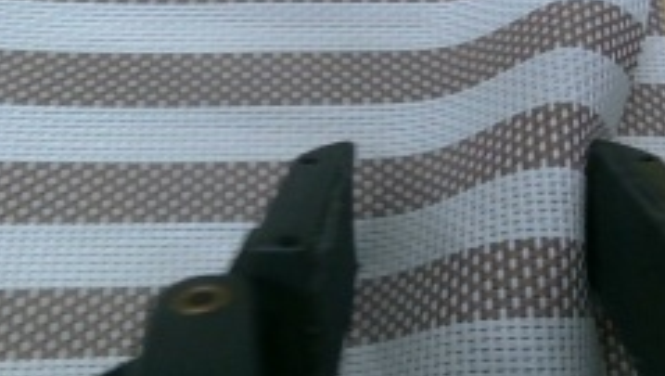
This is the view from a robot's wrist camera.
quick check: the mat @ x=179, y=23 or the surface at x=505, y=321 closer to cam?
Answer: surface at x=505, y=321
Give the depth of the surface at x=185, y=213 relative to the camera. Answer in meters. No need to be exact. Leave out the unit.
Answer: 0.11
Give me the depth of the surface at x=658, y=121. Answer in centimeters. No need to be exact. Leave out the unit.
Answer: 12
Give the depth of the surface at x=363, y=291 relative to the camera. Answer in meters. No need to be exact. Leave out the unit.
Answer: 0.10
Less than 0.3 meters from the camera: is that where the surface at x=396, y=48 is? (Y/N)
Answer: Y
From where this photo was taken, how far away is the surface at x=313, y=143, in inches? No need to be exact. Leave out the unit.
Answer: 4
